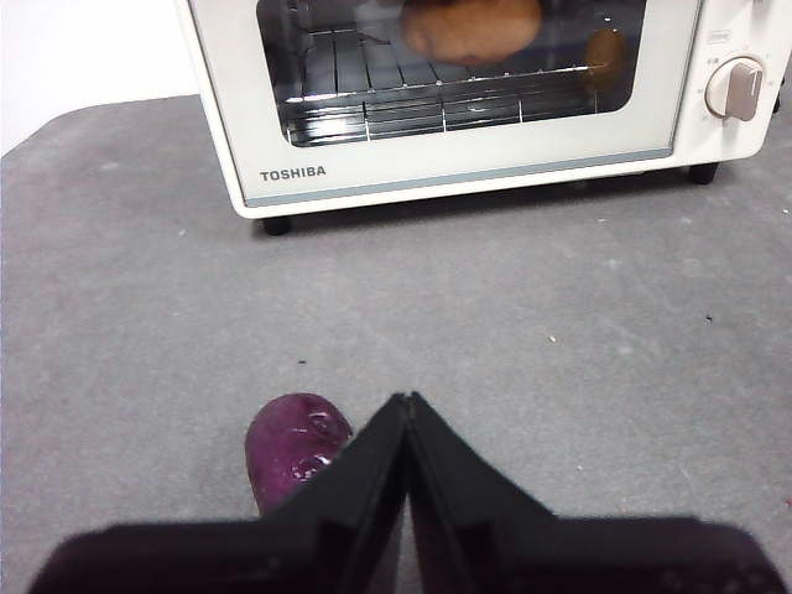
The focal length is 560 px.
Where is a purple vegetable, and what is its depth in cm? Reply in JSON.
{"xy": [298, 432], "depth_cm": 21.0}
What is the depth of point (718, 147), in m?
0.379
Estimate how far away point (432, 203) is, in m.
0.433
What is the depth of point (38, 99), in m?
0.714
